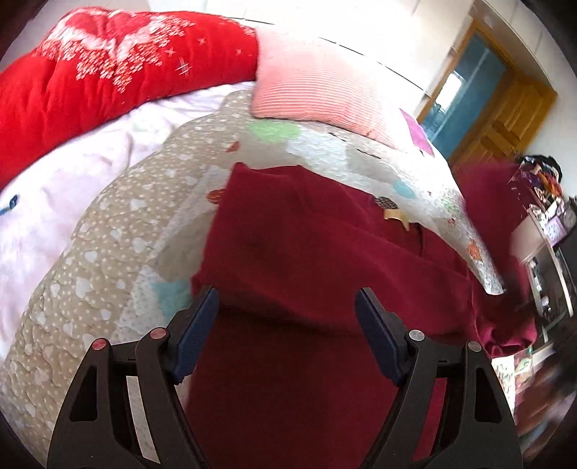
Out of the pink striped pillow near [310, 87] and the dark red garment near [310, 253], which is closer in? the dark red garment
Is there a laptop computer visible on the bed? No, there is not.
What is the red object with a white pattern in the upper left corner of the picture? A pillow.
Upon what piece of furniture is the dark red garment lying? On the bed.
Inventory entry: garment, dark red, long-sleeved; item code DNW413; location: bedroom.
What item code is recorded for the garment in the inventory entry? DNW413
